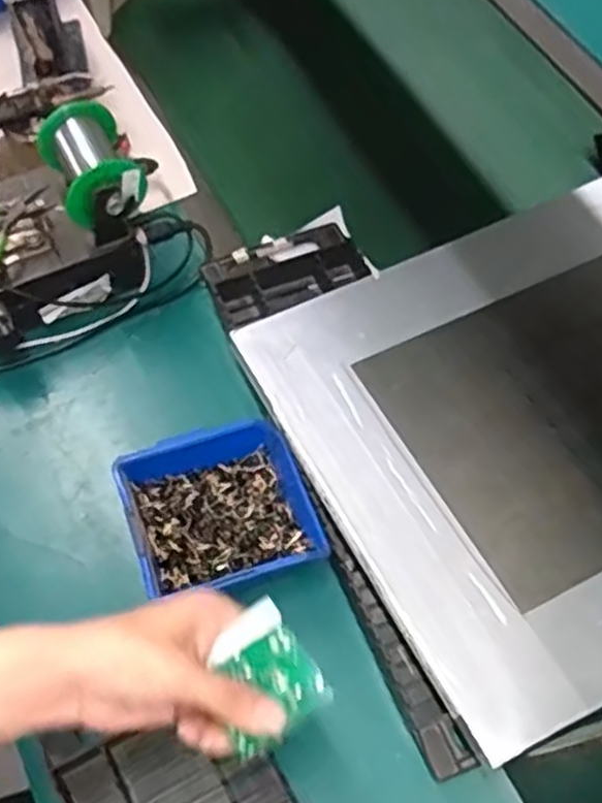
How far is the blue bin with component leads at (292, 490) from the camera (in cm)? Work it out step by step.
Edges: (131, 536), (306, 485)
Actual size ≈ 13.7 cm
Apparent size = √((306 - 131)² + (536 - 485)²) = 182 px
Focal length ≈ 760 px
Distance from the camera = focal length · actual size / apparent size = 760 · 13.7 / 182 = 57.2 cm
